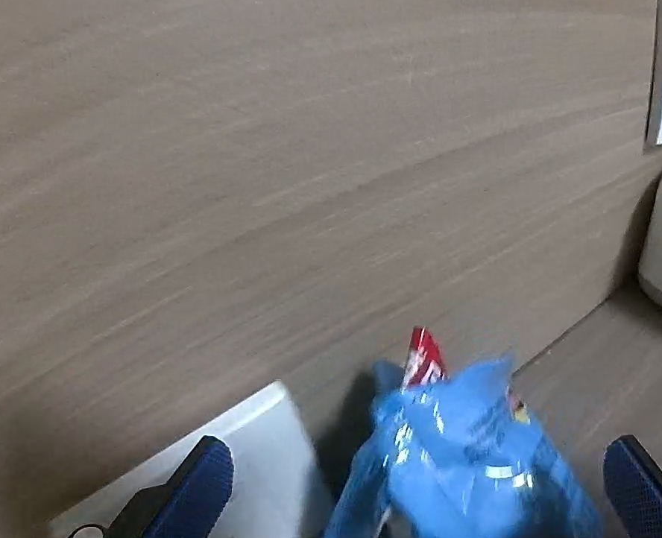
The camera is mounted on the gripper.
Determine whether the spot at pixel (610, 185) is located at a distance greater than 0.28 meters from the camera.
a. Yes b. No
b. No
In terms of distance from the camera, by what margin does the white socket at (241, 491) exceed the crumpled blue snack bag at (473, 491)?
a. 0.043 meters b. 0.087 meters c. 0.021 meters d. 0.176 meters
c. 0.021 meters
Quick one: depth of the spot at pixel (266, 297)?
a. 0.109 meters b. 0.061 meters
a. 0.109 meters
